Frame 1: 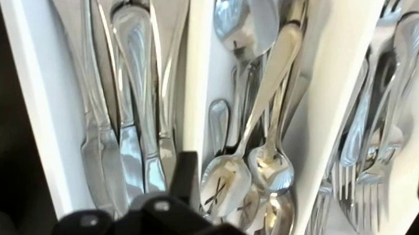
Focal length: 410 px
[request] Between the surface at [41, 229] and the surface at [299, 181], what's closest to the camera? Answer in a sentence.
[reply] From the camera's viewpoint, the closer of the surface at [41, 229] and the surface at [299, 181] is the surface at [299, 181].
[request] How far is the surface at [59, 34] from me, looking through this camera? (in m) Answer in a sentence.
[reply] In this image, the depth of the surface at [59, 34] is roughly 0.244 m.
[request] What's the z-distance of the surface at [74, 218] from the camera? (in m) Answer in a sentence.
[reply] The distance between the lens and the surface at [74, 218] is 0.108 m.
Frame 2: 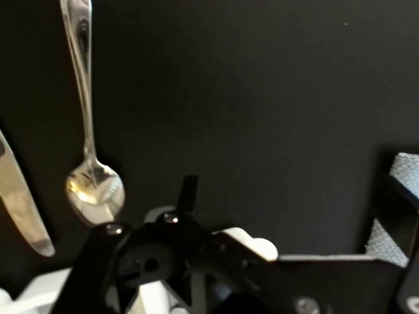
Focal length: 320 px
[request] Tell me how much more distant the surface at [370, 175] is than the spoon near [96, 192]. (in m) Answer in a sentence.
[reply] Relative to the camera, the surface at [370, 175] is deeper than the spoon near [96, 192] by 0.051 m.
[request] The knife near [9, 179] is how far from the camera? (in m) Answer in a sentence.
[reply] The knife near [9, 179] appears at a camera distance of 0.223 m.
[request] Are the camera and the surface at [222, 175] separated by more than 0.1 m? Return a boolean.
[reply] True
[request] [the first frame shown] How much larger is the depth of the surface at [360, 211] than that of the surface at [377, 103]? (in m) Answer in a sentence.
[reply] The camera's distance to the surface at [360, 211] is greater than its distance to the surface at [377, 103] by 0.070 m.
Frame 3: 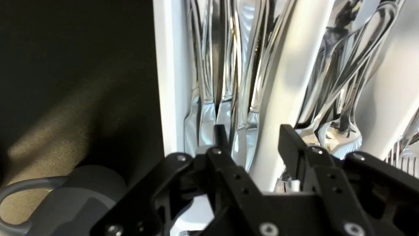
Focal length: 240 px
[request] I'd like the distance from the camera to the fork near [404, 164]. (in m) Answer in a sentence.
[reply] The z-distance from the camera to the fork near [404, 164] is 0.256 m.
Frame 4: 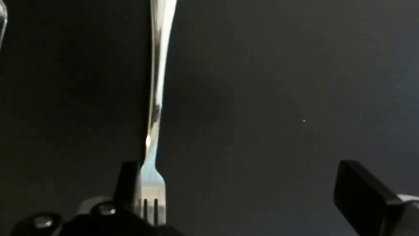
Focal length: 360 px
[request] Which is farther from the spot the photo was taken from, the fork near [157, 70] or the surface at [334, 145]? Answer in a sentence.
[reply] From the camera's viewpoint, the farther of the fork near [157, 70] and the surface at [334, 145] is the surface at [334, 145].
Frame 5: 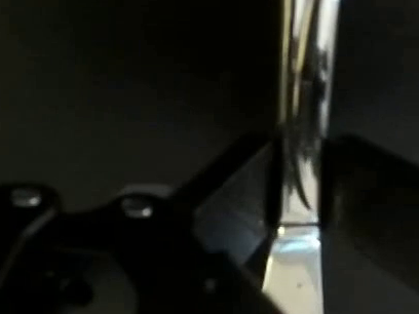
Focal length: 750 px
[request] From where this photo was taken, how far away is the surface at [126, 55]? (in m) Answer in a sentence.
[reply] The surface at [126, 55] lies at roughly 0.171 m from the camera.
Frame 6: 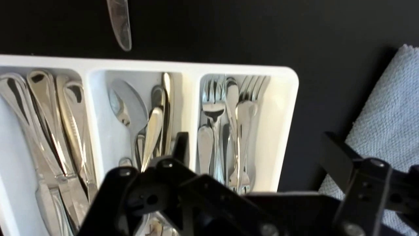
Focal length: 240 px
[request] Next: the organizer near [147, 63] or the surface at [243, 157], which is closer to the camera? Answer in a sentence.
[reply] Comparing how far the organizer near [147, 63] and the surface at [243, 157] are from the camera, the nearer is the organizer near [147, 63].
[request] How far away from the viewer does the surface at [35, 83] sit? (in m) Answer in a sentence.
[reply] Judging by eye, the surface at [35, 83] is 0.218 m from the camera.
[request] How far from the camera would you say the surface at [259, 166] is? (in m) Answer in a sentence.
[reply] The z-distance from the camera to the surface at [259, 166] is 0.293 m.
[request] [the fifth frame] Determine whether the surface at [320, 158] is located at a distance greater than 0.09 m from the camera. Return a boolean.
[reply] True
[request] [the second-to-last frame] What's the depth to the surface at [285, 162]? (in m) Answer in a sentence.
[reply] Looking through the camera, the surface at [285, 162] is about 0.175 m away.
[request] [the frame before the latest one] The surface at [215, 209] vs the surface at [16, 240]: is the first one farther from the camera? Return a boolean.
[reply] True
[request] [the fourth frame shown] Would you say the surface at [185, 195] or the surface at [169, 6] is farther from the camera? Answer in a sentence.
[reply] Given the surface at [185, 195] and the surface at [169, 6], the farther one from the lens is the surface at [185, 195].
